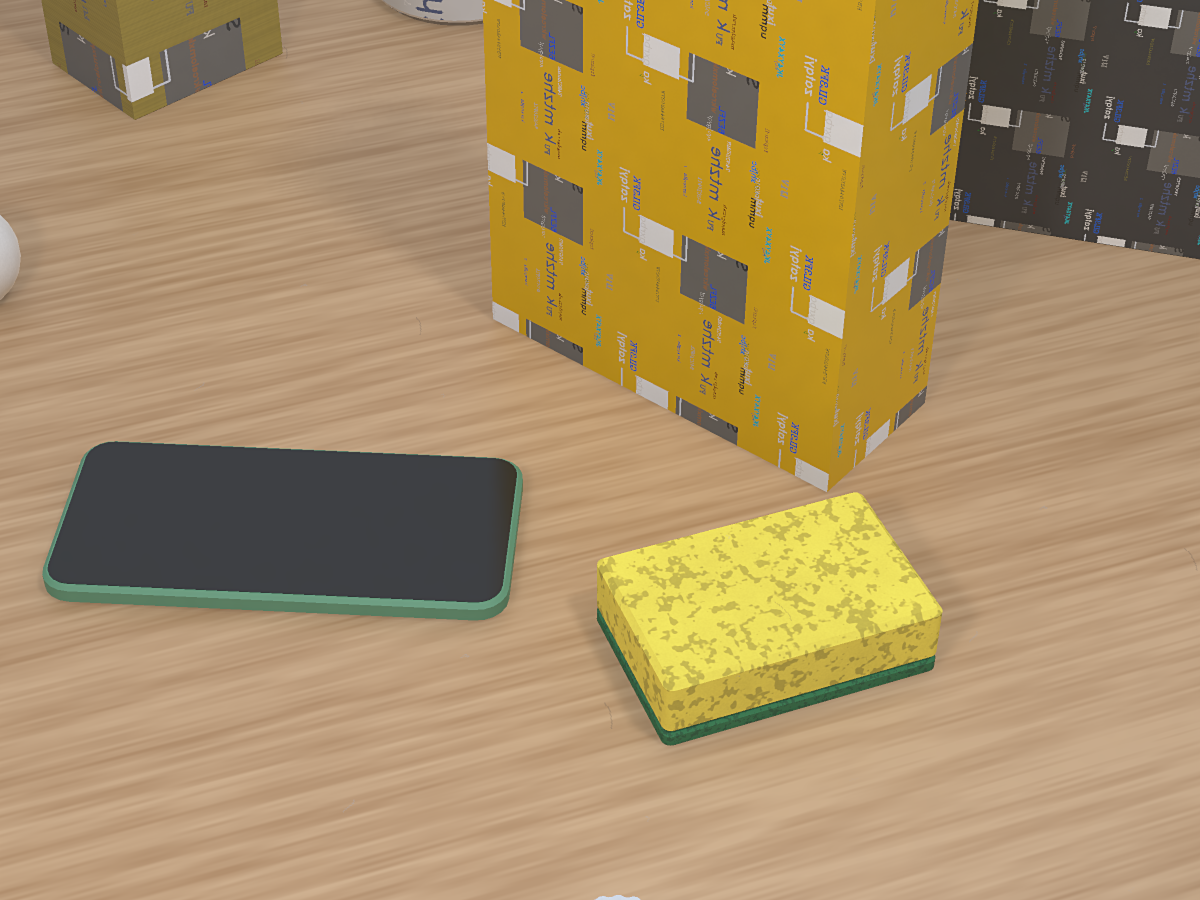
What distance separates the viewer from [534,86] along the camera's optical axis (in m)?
0.781

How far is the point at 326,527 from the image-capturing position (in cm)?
76.7

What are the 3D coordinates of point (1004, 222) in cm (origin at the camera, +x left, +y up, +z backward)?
(-16.6, 9.4, -91.4)

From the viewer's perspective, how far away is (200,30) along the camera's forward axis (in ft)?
3.197

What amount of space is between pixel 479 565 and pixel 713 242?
13.7cm

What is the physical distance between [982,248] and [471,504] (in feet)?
0.852

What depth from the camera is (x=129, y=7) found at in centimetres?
94.1

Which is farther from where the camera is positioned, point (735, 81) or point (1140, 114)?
point (1140, 114)

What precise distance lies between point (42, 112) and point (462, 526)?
338 mm

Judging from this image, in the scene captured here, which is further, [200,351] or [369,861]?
[200,351]

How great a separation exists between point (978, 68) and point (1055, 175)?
0.057 m

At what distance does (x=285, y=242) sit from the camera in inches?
35.69

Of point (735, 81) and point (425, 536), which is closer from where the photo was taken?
point (735, 81)

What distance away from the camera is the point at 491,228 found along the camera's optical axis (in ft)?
2.752

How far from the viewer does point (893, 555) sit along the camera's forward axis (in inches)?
28.72

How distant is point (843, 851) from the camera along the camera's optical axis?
0.673 meters

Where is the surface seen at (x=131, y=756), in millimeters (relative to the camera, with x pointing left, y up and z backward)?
(148, -97, -700)
